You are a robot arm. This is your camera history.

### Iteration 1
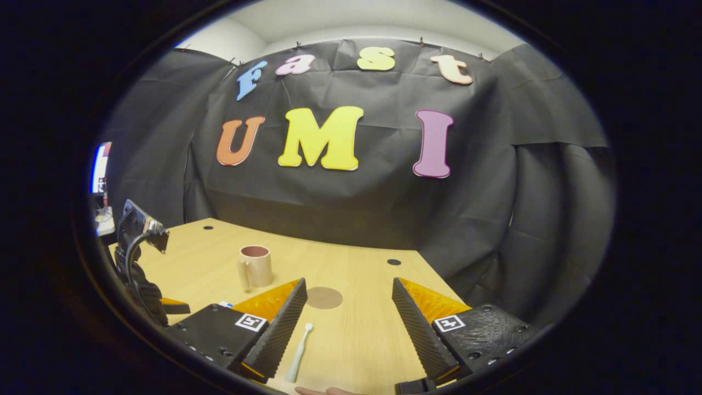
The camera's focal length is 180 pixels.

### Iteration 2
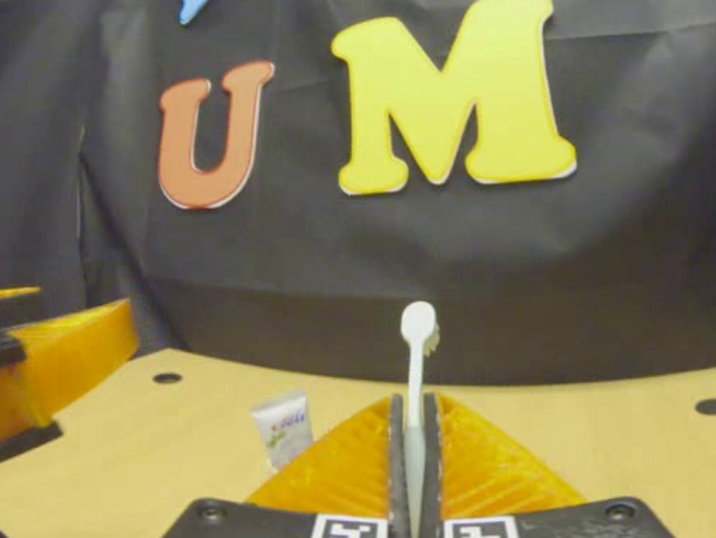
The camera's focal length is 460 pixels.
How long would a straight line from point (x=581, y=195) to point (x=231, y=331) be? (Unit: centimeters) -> Around 71.2 cm.
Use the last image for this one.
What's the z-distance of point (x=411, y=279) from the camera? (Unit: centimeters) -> 69.4 cm, roughly.
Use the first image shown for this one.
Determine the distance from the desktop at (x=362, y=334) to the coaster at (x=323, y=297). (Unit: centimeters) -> Roughly 15.2 cm in a straight line.
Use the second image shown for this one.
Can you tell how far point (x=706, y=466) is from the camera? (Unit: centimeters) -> Roughly 32.6 cm.
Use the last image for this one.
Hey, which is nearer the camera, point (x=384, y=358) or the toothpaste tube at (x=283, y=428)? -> The toothpaste tube at (x=283, y=428) is closer to the camera.
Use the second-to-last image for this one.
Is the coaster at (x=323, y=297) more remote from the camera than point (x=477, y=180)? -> no
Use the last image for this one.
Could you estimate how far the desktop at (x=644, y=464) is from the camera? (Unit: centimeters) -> Around 37.8 cm.
